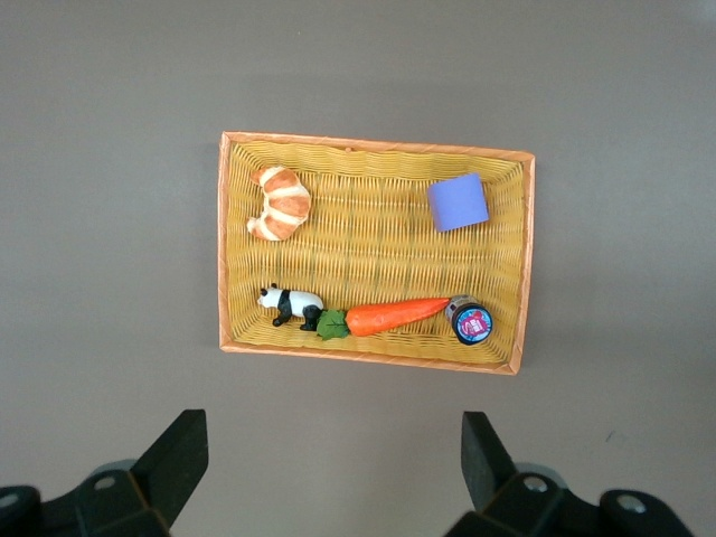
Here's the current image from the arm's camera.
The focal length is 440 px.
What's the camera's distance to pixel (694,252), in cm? 59.5 cm
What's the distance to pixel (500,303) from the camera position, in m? 0.578 m
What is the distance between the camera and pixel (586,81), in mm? 577 mm
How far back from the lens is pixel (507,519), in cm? 8.7 cm
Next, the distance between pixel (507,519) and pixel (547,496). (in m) 0.018 m
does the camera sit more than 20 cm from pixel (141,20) yes
